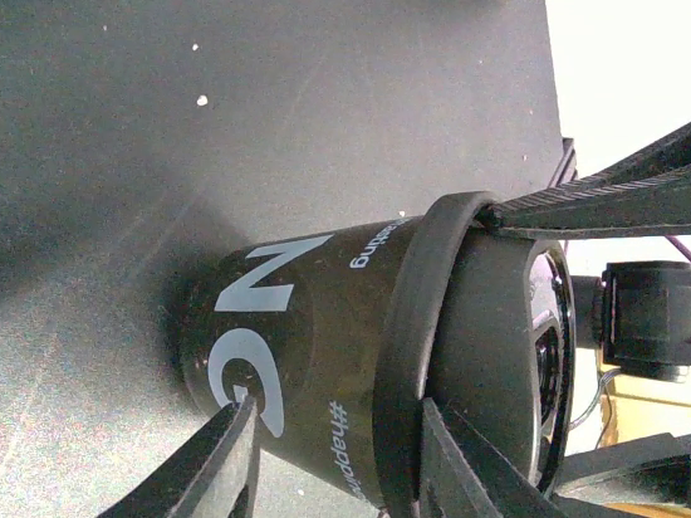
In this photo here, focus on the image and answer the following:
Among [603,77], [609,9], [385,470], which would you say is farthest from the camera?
[603,77]

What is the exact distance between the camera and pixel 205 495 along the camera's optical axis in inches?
2.44

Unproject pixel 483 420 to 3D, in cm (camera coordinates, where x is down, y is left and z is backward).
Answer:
(3.0, -2.6, -9.2)

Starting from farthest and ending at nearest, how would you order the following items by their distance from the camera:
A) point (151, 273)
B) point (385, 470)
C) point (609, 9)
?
1. point (609, 9)
2. point (151, 273)
3. point (385, 470)

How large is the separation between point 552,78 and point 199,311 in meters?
0.538

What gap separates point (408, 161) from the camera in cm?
28.5

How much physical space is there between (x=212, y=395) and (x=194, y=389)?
0.012 metres

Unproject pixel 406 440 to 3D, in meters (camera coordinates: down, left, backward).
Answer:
(0.034, -0.011, -0.093)

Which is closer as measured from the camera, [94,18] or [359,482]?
[359,482]

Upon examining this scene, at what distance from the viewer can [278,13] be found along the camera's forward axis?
0.638 ft

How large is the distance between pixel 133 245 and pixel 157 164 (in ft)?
0.088

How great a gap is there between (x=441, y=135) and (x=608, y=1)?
38.7 centimetres

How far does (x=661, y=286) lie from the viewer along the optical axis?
0.356 metres

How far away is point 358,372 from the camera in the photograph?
0.103 m

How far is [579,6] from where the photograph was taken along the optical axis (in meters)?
0.561

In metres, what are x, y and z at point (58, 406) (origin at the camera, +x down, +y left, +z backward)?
(0.039, 0.077, -0.128)

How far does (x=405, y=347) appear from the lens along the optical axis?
0.311 feet

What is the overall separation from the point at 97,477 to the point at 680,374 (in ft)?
1.234

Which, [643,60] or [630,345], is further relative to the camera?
[643,60]

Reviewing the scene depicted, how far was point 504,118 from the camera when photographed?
1.390 ft

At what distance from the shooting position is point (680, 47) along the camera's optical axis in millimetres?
545

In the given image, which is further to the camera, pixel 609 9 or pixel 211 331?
pixel 609 9

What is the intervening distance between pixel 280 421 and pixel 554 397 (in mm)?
71
